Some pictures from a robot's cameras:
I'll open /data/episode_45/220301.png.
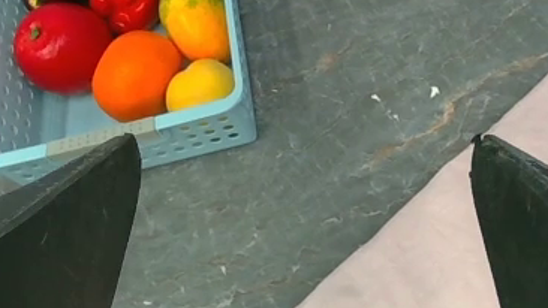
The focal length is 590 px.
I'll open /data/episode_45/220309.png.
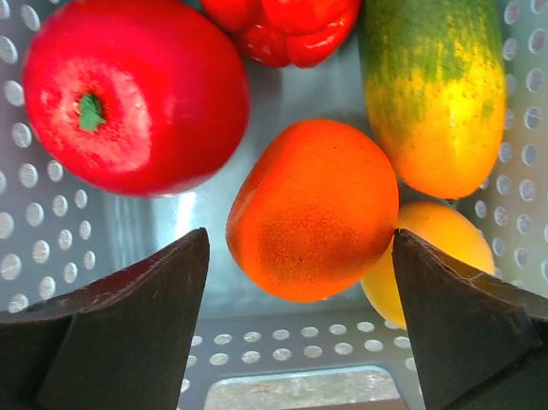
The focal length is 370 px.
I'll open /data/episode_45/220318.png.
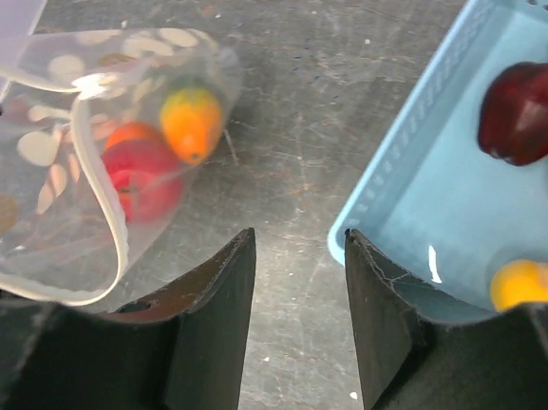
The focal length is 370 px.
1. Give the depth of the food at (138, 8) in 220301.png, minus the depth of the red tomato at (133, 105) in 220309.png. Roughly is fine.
399 mm.
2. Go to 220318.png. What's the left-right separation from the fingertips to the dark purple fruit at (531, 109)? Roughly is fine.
Right: 176 mm.
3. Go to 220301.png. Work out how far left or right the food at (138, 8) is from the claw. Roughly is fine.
Left: 148 mm.
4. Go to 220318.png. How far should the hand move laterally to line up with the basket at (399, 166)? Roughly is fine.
Right: 93 mm.
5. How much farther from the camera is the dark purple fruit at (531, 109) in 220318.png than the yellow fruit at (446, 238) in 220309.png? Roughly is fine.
125 mm.
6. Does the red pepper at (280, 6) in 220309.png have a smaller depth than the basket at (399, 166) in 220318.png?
Yes.
